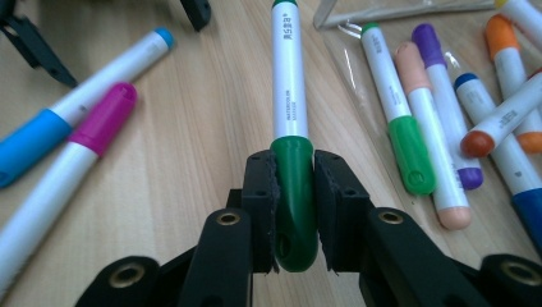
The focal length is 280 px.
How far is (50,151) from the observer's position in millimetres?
152

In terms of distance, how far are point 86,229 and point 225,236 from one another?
0.359 feet

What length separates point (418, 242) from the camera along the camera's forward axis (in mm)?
60

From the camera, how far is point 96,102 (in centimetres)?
16.1

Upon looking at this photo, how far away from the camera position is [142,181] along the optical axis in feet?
0.49

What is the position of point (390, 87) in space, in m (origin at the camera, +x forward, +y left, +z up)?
(0.180, -0.078, 0.043)

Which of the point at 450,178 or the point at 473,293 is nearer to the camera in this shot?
the point at 473,293

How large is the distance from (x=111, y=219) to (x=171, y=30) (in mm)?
145

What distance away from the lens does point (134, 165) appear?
154mm

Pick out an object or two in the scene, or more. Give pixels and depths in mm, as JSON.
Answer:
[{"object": "green-capped marker", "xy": [290, 128], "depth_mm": 116}]

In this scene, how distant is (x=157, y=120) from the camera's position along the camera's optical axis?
16.9 cm

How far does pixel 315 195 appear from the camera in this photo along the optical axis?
99 mm

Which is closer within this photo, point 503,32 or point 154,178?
point 154,178

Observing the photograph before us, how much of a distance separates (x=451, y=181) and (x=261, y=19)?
0.587 feet

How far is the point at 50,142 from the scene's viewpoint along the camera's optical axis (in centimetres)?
14.7

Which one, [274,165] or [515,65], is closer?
[274,165]

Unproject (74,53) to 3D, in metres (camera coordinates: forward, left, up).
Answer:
(0.190, 0.135, 0.069)

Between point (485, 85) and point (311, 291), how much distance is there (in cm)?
20.1
